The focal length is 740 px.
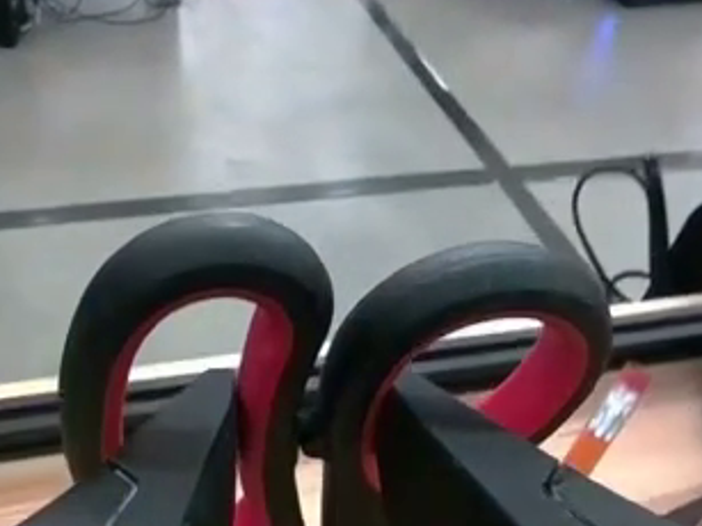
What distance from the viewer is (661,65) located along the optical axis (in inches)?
116.07

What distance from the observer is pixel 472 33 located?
2.98 metres

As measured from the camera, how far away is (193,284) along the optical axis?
3.37 inches

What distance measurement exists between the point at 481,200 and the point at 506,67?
886 millimetres

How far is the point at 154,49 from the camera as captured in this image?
2.54 m

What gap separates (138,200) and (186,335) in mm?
509

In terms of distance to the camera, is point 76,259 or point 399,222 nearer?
point 76,259

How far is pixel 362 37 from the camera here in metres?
2.82

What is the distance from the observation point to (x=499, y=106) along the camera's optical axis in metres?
2.55

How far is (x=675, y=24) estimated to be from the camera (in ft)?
10.67

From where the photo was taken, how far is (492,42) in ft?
9.64

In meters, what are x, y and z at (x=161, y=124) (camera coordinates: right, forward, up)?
(-0.572, 2.181, 0.416)

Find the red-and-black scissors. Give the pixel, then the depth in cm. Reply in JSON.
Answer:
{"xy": [302, 355], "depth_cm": 9.5}

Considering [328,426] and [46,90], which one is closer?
[328,426]

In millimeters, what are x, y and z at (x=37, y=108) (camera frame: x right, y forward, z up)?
(-950, 2153, 470)

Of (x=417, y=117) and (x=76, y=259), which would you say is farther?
(x=417, y=117)

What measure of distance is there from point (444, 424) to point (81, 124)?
223.2cm

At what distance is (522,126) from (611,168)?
0.31m
